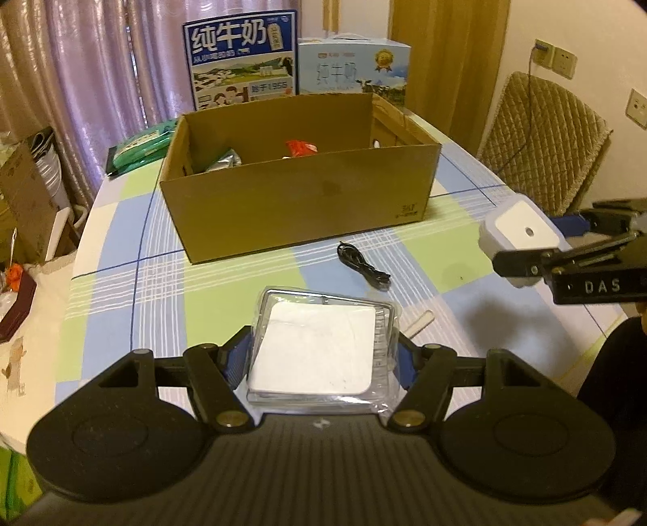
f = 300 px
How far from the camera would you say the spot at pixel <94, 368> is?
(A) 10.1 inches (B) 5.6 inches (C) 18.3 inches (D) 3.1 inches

A

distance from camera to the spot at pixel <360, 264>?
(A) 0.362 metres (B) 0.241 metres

A

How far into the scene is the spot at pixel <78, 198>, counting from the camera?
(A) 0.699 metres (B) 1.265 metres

B

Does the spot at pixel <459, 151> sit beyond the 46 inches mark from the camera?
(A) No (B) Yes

A

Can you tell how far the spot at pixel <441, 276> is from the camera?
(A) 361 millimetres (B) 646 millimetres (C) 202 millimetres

A

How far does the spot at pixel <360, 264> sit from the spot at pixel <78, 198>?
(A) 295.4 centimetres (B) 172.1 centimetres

B

